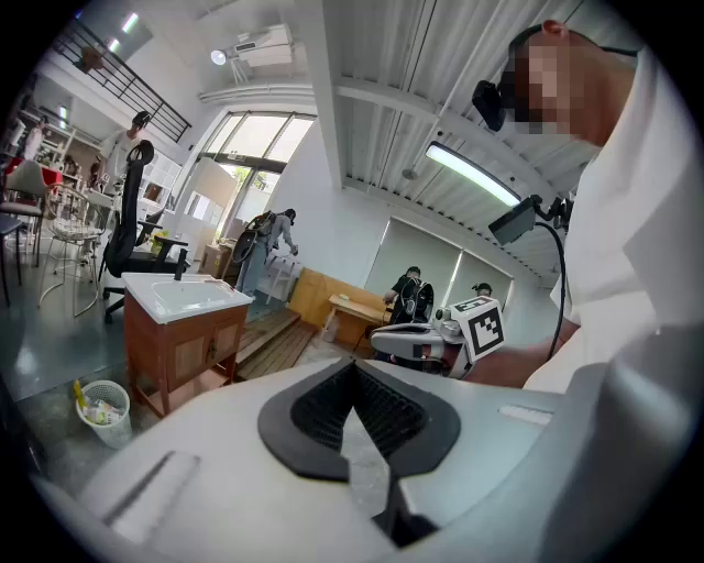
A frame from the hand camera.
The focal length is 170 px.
### So is the spot at pixel x=249, y=145 further from the camera than 4 feet, would you say? Reply YES or NO.
YES

### Which has more distance from the camera: the spot at pixel x=289, y=207 or the spot at pixel x=469, y=188?
the spot at pixel x=289, y=207

### Guess how far the spot at pixel x=326, y=198 is from the lens. No need to be exact.
10 feet

### the spot at pixel x=323, y=342 further than 3.8 feet from cam
Reply YES or NO.
YES

### From the camera's point of view, is the spot at pixel x=405, y=191 or the spot at pixel x=322, y=346 farther away?
the spot at pixel x=405, y=191

### what is distance between the spot at pixel x=323, y=342 and the spot at pixel x=469, y=188
No need to be exact.
10 feet

### need distance the spot at pixel x=289, y=207 to the spot at pixel x=405, y=191
No need to be exact.
7 feet

